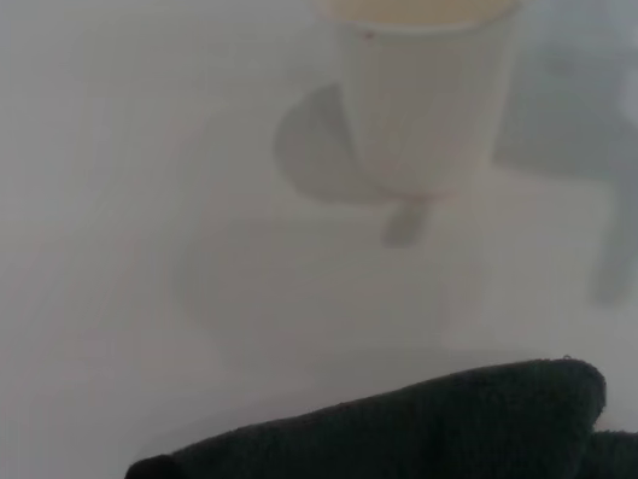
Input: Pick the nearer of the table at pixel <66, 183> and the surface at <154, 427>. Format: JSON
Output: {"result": "surface at <154, 427>"}
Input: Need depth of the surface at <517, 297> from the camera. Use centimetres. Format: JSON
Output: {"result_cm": 24.4}
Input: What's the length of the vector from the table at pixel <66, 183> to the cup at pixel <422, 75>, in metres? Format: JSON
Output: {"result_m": 0.154}
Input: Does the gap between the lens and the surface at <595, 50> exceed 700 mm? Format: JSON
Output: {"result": false}
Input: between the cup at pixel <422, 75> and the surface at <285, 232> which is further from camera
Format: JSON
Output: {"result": "surface at <285, 232>"}
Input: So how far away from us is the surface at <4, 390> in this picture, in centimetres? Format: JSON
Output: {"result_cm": 23.6}
